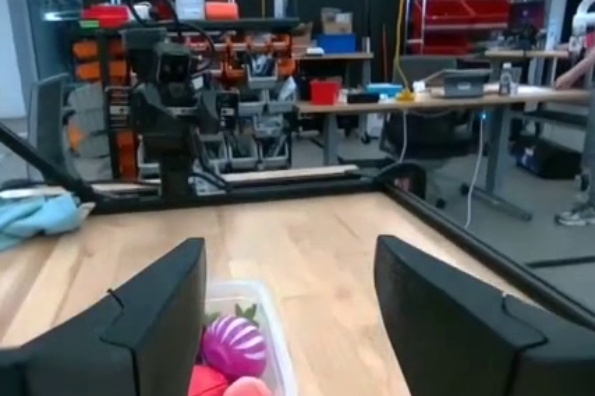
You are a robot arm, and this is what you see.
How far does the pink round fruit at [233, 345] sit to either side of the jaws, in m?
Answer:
left: 0.019
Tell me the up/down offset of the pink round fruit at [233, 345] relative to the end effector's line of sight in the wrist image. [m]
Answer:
down: 0.182
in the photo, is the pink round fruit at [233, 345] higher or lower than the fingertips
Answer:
lower
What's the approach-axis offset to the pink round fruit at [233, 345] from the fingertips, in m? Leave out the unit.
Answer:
0.179
